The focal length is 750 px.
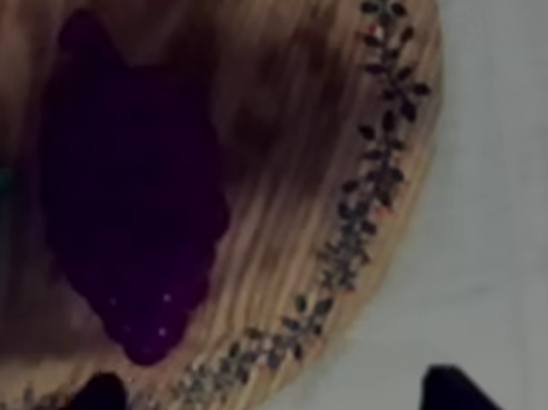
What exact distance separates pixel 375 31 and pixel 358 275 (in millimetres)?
97

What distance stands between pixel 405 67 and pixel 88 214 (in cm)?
13.4

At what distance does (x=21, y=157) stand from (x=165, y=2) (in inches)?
3.09

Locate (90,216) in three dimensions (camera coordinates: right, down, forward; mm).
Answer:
(-59, 4, 233)

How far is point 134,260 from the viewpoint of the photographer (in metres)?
0.237

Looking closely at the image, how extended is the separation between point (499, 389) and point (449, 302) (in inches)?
2.27

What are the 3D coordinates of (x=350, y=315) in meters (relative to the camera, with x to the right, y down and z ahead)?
(0.031, 0.045, 0.298)

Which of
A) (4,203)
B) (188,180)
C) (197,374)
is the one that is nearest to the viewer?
(188,180)

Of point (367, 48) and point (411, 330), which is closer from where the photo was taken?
point (367, 48)

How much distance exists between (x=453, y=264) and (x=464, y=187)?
3.4 centimetres

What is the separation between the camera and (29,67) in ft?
0.857

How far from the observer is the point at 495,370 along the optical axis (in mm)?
334

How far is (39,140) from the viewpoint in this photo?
24.1 cm

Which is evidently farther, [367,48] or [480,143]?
[480,143]

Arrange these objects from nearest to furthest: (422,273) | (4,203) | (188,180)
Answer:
(188,180) → (4,203) → (422,273)

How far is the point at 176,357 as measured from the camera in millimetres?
289

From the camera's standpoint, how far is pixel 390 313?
31.4cm

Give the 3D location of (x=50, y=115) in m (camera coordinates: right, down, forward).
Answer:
(-0.074, -0.030, 0.236)

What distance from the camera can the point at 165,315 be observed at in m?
0.256

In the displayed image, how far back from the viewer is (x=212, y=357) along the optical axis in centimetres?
29.1

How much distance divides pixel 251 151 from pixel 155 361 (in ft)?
0.289

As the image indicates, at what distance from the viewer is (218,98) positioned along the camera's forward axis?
27.9cm

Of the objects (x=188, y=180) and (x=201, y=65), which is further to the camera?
(x=201, y=65)
